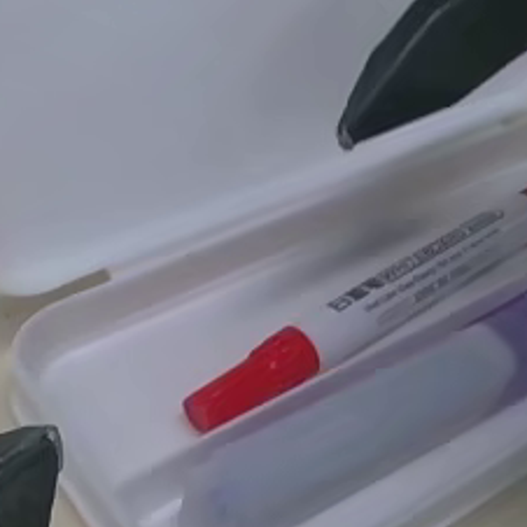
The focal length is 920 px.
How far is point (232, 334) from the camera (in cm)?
23.3
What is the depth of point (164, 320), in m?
0.234
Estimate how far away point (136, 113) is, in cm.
21.5
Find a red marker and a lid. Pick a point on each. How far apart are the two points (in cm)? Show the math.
Red marker: pixel (371, 308), depth ≈ 23.6 cm
Lid: pixel (131, 17), depth ≈ 20.3 cm
Gap across the image ≈ 8.4 cm
Depth gap = 23.6 - 20.3 = 3.3 cm
Total distance = sqrt(gap across the image^2 + depth gap^2) = sqrt(8.4^2 + 3.3^2) = 9.0 cm
